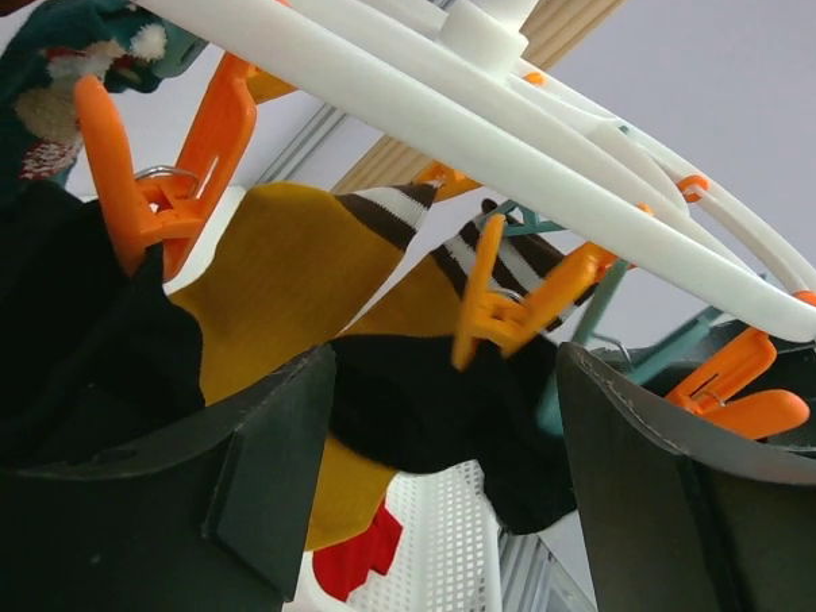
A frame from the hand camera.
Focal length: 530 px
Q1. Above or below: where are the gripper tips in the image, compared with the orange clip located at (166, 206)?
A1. Below

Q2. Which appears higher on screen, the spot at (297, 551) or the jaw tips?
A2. The jaw tips

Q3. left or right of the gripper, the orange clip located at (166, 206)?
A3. Left

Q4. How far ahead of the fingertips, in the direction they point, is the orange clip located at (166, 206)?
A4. 0.009 metres

